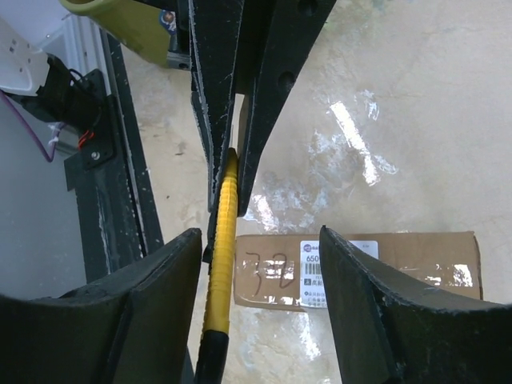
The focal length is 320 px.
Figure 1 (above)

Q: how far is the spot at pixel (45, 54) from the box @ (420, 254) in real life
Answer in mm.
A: That's roughly 535mm.
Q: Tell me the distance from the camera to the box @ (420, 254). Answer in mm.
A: About 284mm.
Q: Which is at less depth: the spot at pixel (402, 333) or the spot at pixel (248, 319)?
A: It's the spot at pixel (402, 333).
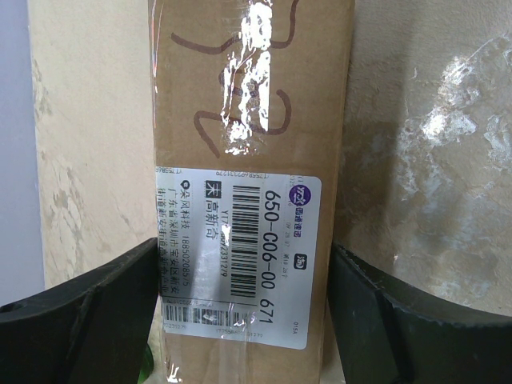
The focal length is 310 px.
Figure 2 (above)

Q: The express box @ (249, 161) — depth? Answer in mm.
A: Around 116mm.
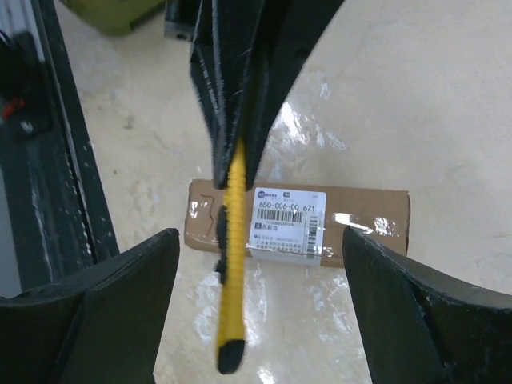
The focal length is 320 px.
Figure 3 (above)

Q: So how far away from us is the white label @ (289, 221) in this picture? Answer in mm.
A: Close to 328mm.
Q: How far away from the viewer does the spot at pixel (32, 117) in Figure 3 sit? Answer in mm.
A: 490mm, roughly.
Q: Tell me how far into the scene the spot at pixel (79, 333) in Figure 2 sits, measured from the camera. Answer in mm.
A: It's about 75mm away.
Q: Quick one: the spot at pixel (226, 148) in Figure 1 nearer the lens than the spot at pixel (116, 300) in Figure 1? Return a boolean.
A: False
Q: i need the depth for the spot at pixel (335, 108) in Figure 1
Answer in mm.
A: It's roughly 418mm from the lens.
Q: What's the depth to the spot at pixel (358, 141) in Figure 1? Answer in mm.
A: 398mm from the camera.
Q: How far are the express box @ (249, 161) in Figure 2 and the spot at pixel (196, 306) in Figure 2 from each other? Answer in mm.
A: Close to 64mm.
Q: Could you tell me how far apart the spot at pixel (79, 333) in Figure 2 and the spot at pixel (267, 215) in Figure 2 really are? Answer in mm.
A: roughly 69mm
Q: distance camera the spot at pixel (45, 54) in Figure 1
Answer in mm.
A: Its depth is about 435mm.
